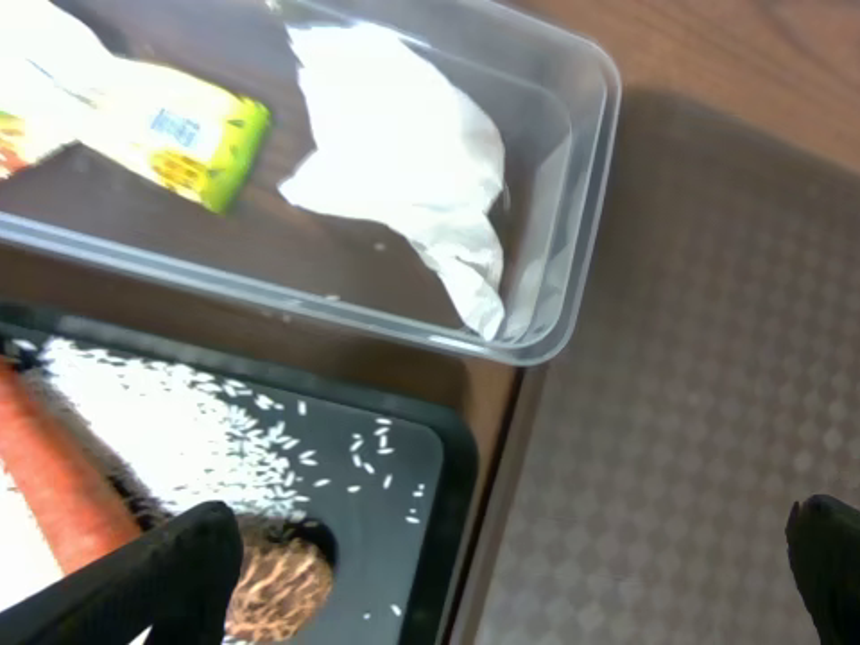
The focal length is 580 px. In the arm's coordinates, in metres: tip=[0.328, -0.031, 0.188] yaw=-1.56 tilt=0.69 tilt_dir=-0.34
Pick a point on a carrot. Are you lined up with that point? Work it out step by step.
Carrot: pixel (85, 518)
Spot straight below the gripper: (404, 462)
Offset right in the image ≈ -0.121 m
Offset up in the image ≈ -0.020 m
Image right, in the arm's axes = (cos(yaw), sin(yaw)) = (cos(-1.56), sin(-1.56)) = (0.011, -1.000)
Image up, in the arm's axes = (-sin(yaw), cos(yaw)) = (1.000, 0.011)
Move = offset right * image right + offset up * image up = -0.121 * (0.011, -1.000) + (-0.020) * (1.000, 0.011) = (-0.021, 0.121) m
Target = tip + move = (0.328, -0.031) + (-0.021, 0.121) = (0.307, 0.090) m
Length of the move = sqrt((-0.021)^2 + 0.121^2) = 0.123 m
Lined up (within 0.02 m)? 0.123 >= 0.02, so no
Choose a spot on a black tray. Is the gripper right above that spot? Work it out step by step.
Black tray: pixel (395, 567)
Spot straight below the gripper: (404, 462)
Offset right in the image ≈ -0.002 m
Offset up in the image ≈ -0.048 m
Image right, in the arm's axes = (cos(yaw), sin(yaw)) = (cos(-1.56), sin(-1.56)) = (0.011, -1.000)
Image up, in the arm's axes = (-sin(yaw), cos(yaw)) = (1.000, 0.011)
Move = offset right * image right + offset up * image up = -0.002 * (0.011, -1.000) + (-0.048) * (1.000, 0.011) = (-0.048, 0.001) m
Target = tip + move = (0.328, -0.031) + (-0.048, 0.001) = (0.280, -0.030) m
Length of the move = sqrt((-0.048)^2 + 0.001^2) = 0.048 m
Lined up (within 0.02 m)? 0.048 >= 0.02, so no
